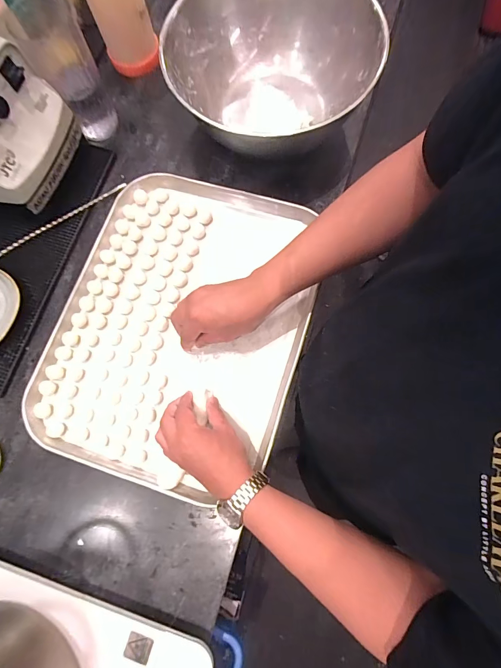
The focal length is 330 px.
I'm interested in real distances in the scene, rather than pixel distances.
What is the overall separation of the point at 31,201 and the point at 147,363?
30.0 cm

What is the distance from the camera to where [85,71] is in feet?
1.870

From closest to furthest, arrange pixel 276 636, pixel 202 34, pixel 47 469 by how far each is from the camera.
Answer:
pixel 47 469 < pixel 202 34 < pixel 276 636

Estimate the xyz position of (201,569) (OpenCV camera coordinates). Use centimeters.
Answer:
(-6.4, 31.2, 41.9)

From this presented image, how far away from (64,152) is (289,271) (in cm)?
41.8

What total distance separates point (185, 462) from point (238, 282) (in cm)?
23.9

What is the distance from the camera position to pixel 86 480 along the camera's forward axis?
18.31 inches

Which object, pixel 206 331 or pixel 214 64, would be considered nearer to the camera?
pixel 206 331

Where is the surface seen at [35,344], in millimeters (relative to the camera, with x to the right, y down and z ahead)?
(-332, 21, 530)

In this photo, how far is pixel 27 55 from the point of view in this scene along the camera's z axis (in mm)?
488

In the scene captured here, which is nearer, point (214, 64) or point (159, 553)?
point (159, 553)

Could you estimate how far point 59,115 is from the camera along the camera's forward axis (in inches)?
21.19

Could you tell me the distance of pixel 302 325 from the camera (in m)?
0.497

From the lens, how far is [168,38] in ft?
1.775

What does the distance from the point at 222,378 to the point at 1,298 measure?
14.29 inches

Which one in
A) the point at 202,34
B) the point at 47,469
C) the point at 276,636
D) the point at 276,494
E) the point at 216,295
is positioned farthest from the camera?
the point at 276,636

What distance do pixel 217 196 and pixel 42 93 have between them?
0.274m

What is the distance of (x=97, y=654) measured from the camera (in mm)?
378

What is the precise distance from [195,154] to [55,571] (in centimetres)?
67.1

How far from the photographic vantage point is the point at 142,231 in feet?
1.869

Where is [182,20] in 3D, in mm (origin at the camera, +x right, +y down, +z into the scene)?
(-101, -469, 546)

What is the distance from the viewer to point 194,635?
384 mm

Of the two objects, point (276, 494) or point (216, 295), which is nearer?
point (276, 494)
